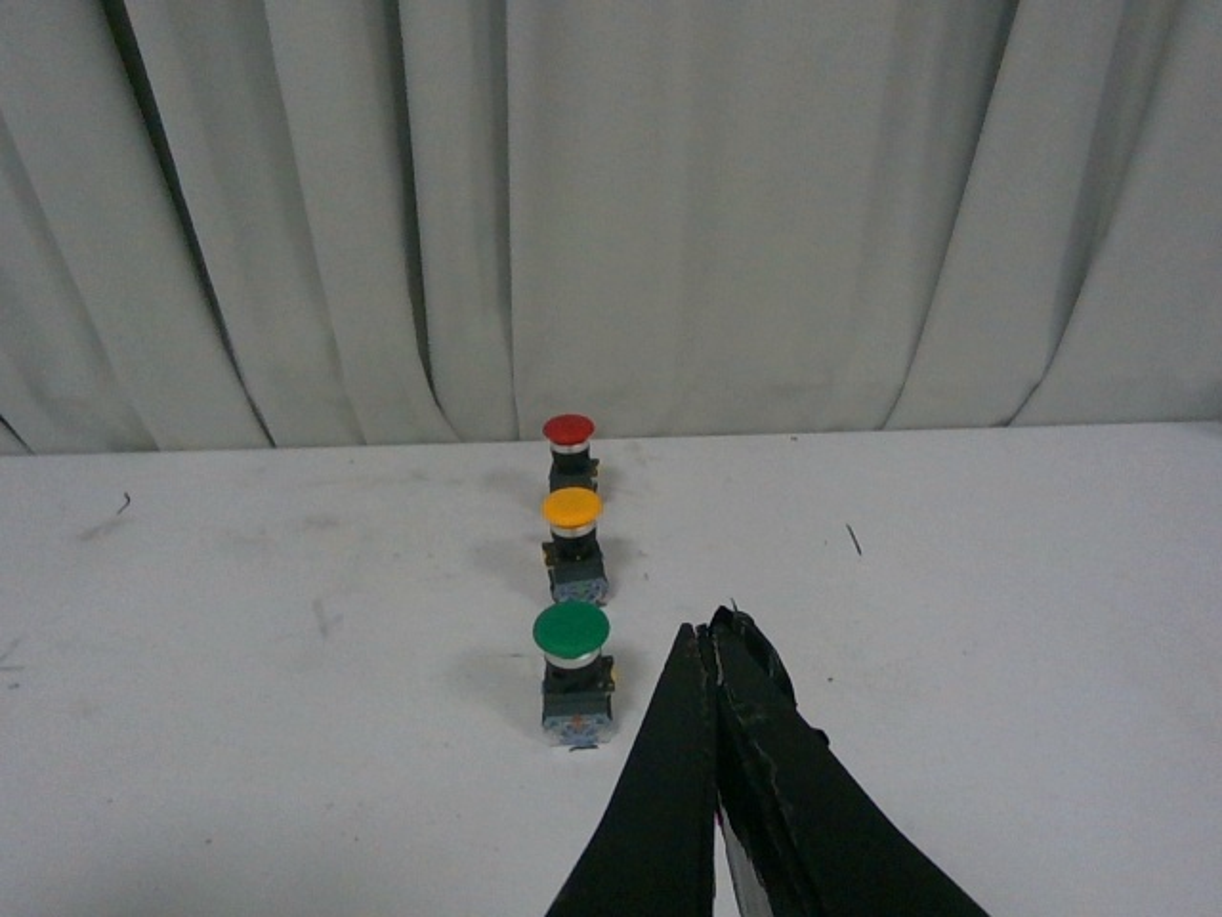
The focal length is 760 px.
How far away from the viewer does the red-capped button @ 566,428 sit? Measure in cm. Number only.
55.9
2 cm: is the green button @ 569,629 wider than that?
yep
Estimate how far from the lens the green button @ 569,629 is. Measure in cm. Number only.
37.3
